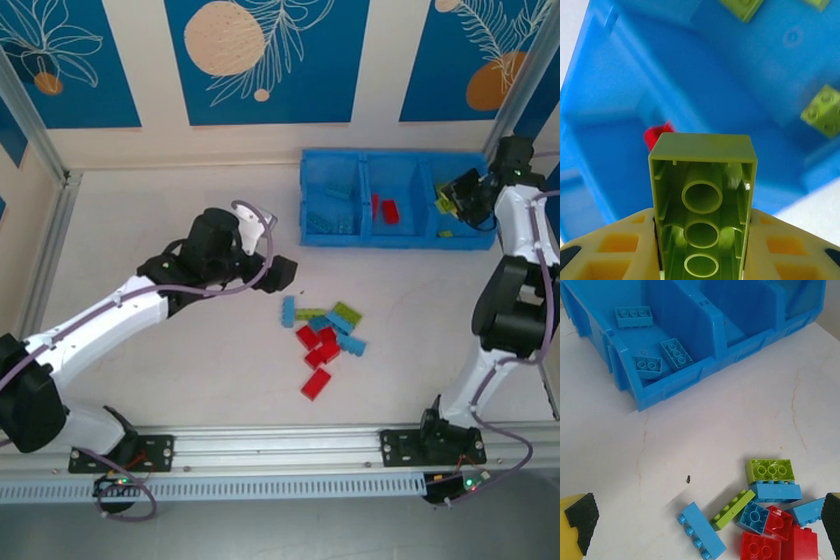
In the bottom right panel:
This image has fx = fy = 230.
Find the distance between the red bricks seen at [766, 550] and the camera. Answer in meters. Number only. 0.272
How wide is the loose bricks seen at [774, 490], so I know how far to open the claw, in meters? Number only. 0.025
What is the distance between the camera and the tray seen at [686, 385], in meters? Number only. 0.361
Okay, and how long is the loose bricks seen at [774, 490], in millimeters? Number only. 66
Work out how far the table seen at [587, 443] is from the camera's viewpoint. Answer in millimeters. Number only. 314
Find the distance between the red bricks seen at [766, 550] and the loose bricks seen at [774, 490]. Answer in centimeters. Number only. 7.1
